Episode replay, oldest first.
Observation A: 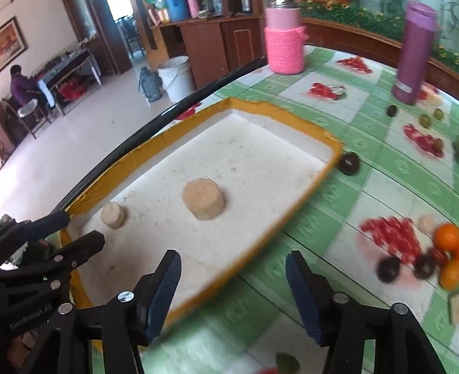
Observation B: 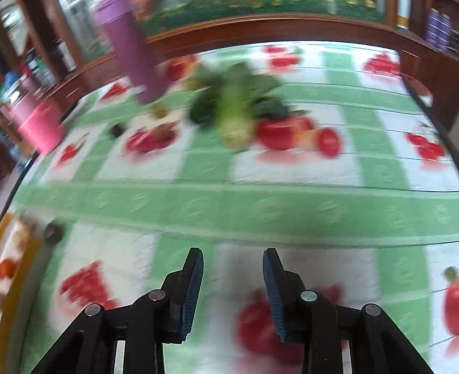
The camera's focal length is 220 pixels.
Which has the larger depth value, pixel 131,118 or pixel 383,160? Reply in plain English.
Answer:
Pixel 131,118 lies farther out.
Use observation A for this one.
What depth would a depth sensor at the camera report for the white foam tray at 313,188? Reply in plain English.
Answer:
It's about 178 mm away.
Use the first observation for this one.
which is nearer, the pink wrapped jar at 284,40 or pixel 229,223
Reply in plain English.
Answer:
That's pixel 229,223.
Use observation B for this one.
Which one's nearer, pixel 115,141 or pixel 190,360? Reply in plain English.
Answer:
Pixel 190,360 is closest.
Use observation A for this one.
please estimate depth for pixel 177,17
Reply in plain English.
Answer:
Maybe 1269 mm.
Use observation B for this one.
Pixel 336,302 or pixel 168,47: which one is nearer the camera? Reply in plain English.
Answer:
It's pixel 336,302.
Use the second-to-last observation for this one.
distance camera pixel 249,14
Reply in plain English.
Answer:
Roughly 1086 mm.
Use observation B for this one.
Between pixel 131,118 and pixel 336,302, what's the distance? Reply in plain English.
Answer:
Estimated: 379 mm.
